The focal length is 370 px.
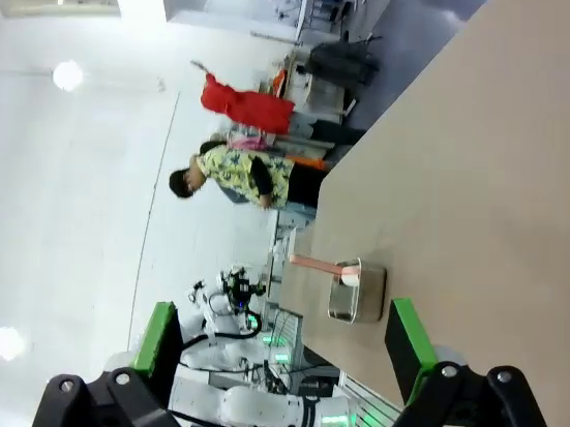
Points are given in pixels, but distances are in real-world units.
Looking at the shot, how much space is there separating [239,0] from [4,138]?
3.51 meters

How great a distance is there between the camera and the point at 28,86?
3.86 m

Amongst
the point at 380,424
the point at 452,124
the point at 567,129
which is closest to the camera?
the point at 567,129

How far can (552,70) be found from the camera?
0.31 metres

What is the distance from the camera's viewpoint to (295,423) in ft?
3.27

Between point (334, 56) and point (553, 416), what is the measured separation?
4.16 m

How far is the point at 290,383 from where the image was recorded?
6.732 feet

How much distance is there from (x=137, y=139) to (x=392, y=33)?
310.0 centimetres

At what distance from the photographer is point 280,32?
14.754 feet

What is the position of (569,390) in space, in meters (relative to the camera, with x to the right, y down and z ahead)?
(0.246, 0.155, 0.231)

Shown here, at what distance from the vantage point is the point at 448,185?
521 millimetres

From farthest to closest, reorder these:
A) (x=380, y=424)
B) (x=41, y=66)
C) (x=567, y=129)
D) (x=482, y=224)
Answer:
1. (x=41, y=66)
2. (x=380, y=424)
3. (x=482, y=224)
4. (x=567, y=129)

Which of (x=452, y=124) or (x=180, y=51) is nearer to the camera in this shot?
(x=452, y=124)

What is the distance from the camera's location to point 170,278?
406.1 centimetres

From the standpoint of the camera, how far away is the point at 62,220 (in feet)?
12.54

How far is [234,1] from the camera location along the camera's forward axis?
4339mm

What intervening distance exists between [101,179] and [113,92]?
1.12 meters

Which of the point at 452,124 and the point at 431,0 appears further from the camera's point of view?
the point at 431,0

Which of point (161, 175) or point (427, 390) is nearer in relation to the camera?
point (427, 390)

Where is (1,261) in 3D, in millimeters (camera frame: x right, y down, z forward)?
(-3388, 576, 3558)

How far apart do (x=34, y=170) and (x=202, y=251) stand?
2310 mm

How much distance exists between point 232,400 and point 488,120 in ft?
3.15

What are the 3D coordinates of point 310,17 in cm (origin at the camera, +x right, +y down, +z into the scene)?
(34.1, -264.8, 458.1)
